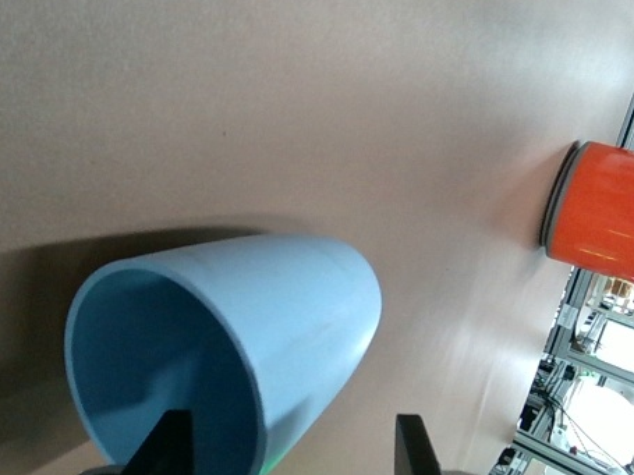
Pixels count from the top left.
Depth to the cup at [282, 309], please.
It's about 0.157 meters away.

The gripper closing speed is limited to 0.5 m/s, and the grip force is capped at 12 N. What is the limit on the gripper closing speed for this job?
0.5 m/s.

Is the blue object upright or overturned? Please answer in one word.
Overturned.

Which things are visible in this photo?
The photo shows a blue cup, a red-orange cylindrical object, dark gripper fingers, a plain tan surface, and metal framing with cables in the background.

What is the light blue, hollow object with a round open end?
It appears to be a plastic cup lying on its side.

